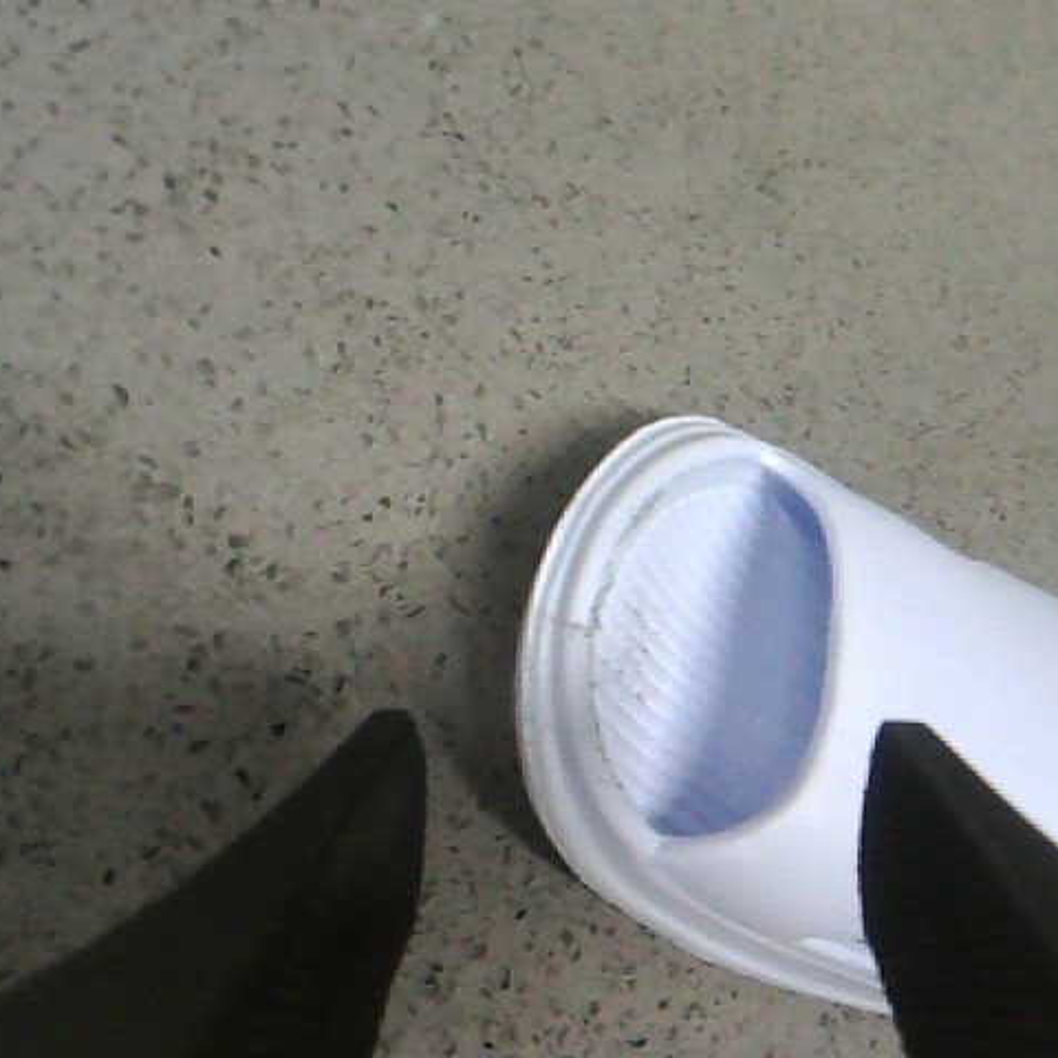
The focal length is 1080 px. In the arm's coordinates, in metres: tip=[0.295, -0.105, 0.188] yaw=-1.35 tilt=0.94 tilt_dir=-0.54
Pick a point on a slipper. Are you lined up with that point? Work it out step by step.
Slipper: at (735, 616)
Spot straight below the gripper: (320, 785)
Offset right in the picture ≈ 0.072 m
Offset up in the picture ≈ 0.032 m
Picture right, in the arm's axes = (cos(yaw), sin(yaw)) = (cos(-1.35), sin(-1.35)) = (0.219, -0.976)
Picture up, in the arm's axes = (-sin(yaw), cos(yaw)) = (0.976, 0.219)
Move = offset right * picture right + offset up * picture up = 0.072 * (0.219, -0.976) + 0.032 * (0.976, 0.219) = (0.047, -0.063) m
New position = tip + move = (0.295, -0.105) + (0.047, -0.063) = (0.342, -0.168) m
Distance to move = sqrt(0.047^2 + (-0.063)^2) = 0.079 m
Lined up (within 0.02 m)? 0.079 >= 0.02, so no
